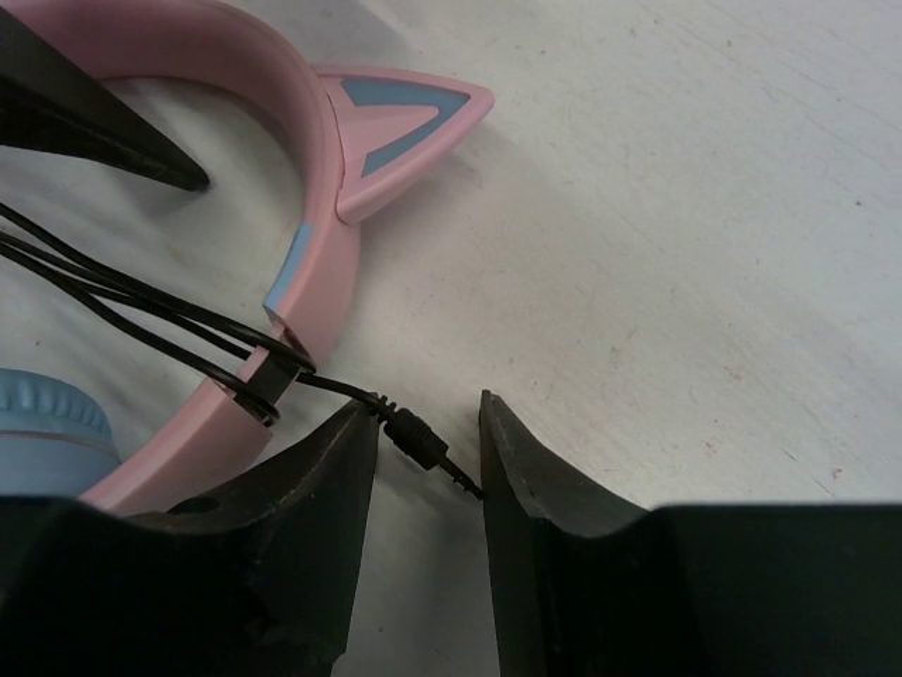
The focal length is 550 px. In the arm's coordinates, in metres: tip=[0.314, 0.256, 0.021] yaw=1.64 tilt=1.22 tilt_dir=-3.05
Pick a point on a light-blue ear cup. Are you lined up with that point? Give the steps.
Light-blue ear cup: at (58, 452)
Where the gripper would land if it went straight down: (429, 412)
Offset right in the image ≈ -0.067 m
Offset up in the image ≈ -0.019 m
Image right, in the arm's axes = (cos(yaw), sin(yaw)) = (cos(1.64), sin(1.64)) = (-0.069, 0.998)
Image up, in the arm's axes = (-sin(yaw), cos(yaw)) = (-0.998, -0.069)
Move = offset right × image right + offset up × image up = -0.067 × (-0.069, 0.998) + (-0.019) × (-0.998, -0.069) = (0.024, -0.066) m
Goal = tip + move = (0.314, 0.256) + (0.024, -0.066) = (0.338, 0.190) m
Distance to move = √(0.024² + (-0.066)²) = 0.070 m
Lined up (within 0.02 m)? 0.070 ≥ 0.02, so no
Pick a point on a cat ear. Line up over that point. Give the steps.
Cat ear: at (402, 119)
Where the gripper would land if it went straight down: (429, 412)
Offset right in the image ≈ -0.006 m
Offset up in the image ≈ 0.070 m
Image right, in the arm's axes = (cos(yaw), sin(yaw)) = (cos(1.64), sin(1.64)) = (-0.069, 0.998)
Image up, in the arm's axes = (-sin(yaw), cos(yaw)) = (-0.998, -0.069)
Move = offset right × image right + offset up × image up = -0.006 × (-0.069, 0.998) + 0.070 × (-0.998, -0.069) = (-0.069, -0.011) m
Goal = tip + move = (0.314, 0.256) + (-0.069, -0.011) = (0.245, 0.245) m
Distance to move = √((-0.069)² + (-0.011)²) = 0.070 m
Already lined up (within 0.02 m)? 0.070 ≥ 0.02, so no
